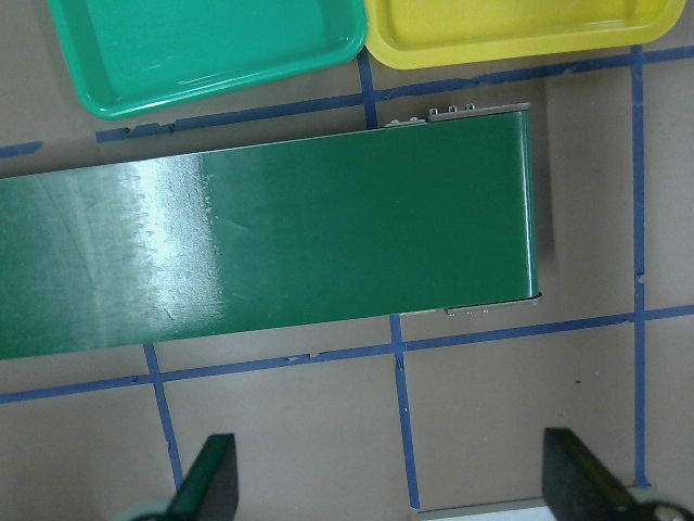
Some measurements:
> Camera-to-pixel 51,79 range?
447 mm
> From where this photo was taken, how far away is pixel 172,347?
502 mm
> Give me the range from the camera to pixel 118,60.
439 mm
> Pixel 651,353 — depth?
497 mm
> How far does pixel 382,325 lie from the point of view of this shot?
494 mm
